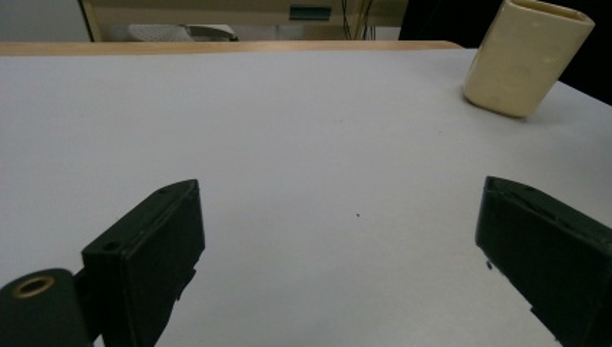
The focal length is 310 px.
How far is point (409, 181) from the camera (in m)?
0.255
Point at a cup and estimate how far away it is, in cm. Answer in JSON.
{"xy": [539, 32], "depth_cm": 31.0}
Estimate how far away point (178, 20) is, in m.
1.283
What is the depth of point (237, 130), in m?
0.275
